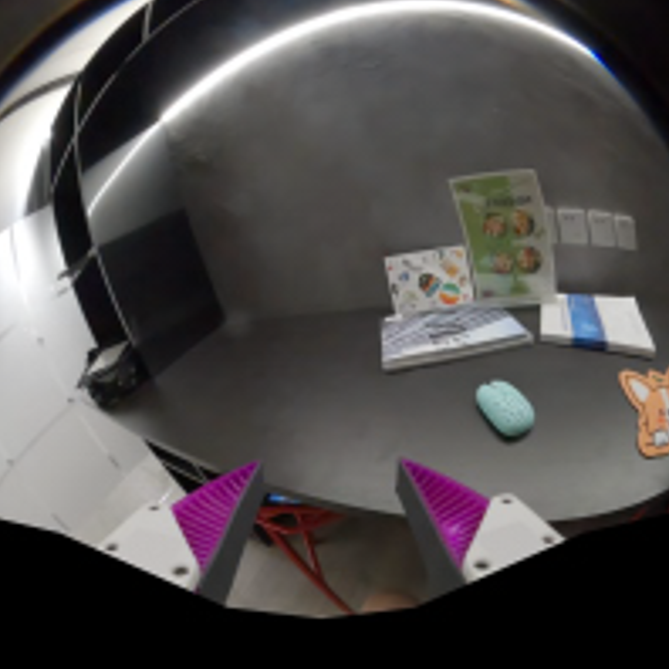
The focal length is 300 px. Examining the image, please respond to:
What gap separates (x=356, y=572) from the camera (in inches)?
38.34

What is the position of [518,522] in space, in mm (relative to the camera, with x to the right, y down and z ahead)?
(65, 63, 70)

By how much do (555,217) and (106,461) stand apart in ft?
10.59

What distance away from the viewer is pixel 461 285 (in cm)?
68.7

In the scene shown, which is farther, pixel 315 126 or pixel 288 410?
pixel 315 126

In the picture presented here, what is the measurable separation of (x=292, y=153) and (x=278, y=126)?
0.349 ft

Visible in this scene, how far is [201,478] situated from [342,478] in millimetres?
1184

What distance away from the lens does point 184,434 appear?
0.51 m

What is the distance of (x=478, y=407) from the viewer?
387 millimetres

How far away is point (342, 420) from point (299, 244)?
0.59 meters

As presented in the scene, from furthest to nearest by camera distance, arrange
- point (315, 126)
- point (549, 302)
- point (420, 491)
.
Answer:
point (315, 126) > point (549, 302) > point (420, 491)

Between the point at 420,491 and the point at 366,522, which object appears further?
the point at 366,522

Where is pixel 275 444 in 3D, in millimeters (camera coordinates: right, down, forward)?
(-91, 170, 433)

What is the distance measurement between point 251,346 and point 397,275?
0.46m

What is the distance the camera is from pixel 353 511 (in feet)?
1.00

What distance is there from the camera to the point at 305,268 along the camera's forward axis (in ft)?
2.91

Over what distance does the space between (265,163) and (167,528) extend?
36.42 inches

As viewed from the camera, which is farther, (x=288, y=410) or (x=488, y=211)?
(x=488, y=211)

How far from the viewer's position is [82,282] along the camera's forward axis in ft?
2.97

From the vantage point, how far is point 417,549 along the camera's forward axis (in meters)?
1.01

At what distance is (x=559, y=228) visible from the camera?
0.53 m

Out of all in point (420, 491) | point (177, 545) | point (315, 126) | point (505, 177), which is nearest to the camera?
point (177, 545)

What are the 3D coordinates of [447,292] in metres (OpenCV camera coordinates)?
(0.283, -0.108, 0.699)
